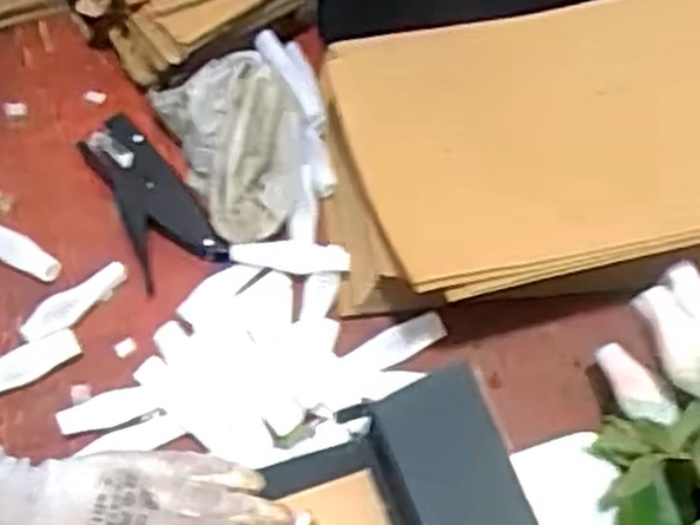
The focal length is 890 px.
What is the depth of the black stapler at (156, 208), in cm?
70.4
